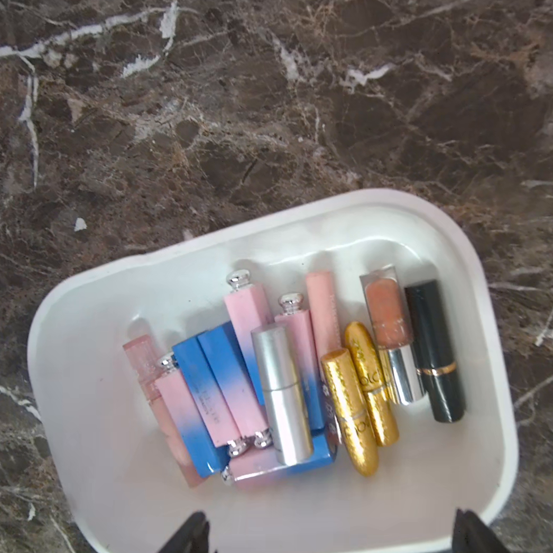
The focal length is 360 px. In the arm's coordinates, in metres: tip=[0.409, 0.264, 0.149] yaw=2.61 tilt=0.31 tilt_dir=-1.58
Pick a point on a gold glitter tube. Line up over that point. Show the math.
Gold glitter tube: pixel (356, 335)
Going straight down, the gripper lands at: (364, 340)
Gap right in the image ≈ -0.005 m
Gap up in the image ≈ 0.001 m
Image right, in the arm's axes = (cos(yaw), sin(yaw)) = (cos(2.61), sin(2.61)) = (-0.862, 0.507)
Image up, in the arm's axes = (-sin(yaw), cos(yaw)) = (-0.507, -0.862)
Move = gap right × image right + gap up × image up = -0.005 × (-0.862, 0.507) + 0.001 × (-0.507, -0.862) = (0.004, -0.003) m
Goal = tip + move = (0.409, 0.264) + (0.004, -0.003) = (0.413, 0.261) m
Length of the move = √(0.004² + (-0.003)²) = 0.005 m
Lined up before the move (within 0.02 m)? 0.005 < 0.02, so yes
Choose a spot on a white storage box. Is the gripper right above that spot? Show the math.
White storage box: pixel (331, 516)
Going straight down, the gripper lands at: (364, 340)
Gap right in the image ≈ -0.013 m
Gap up in the image ≈ -0.081 m
Image right, in the arm's axes = (cos(yaw), sin(yaw)) = (cos(2.61), sin(2.61)) = (-0.862, 0.507)
Image up, in the arm's axes = (-sin(yaw), cos(yaw)) = (-0.507, -0.862)
Move = gap right × image right + gap up × image up = -0.013 × (-0.862, 0.507) + (-0.081) × (-0.507, -0.862) = (0.052, 0.063) m
Goal = tip + move = (0.409, 0.264) + (0.052, 0.063) = (0.461, 0.327) m
Length of the move = √(0.052² + 0.063²) = 0.082 m
Lined up (within 0.02 m)? 0.082 ≥ 0.02, so no
